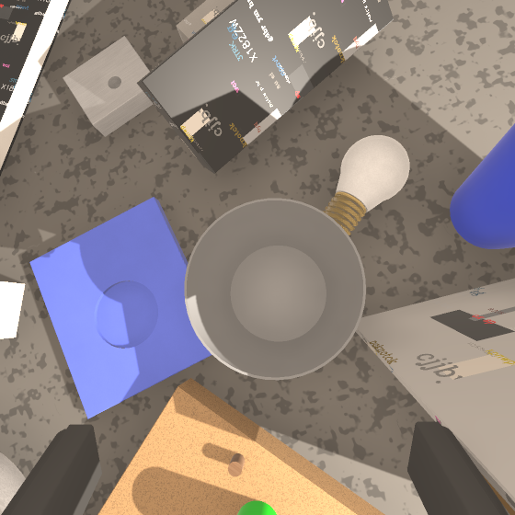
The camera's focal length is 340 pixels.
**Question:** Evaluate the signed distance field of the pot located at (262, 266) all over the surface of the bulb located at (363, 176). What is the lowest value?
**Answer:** 9 millimeters.

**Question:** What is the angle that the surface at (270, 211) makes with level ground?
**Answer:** 84 degrees.

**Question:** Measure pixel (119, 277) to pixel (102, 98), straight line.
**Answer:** 148 millimeters.

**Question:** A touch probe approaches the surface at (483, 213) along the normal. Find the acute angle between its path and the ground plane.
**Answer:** 7 degrees.

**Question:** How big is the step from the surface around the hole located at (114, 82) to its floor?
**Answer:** 10 millimeters.

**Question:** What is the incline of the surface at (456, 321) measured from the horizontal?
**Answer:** 77 degrees.

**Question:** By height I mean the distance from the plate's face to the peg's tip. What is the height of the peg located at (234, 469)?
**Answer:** 12 millimeters.

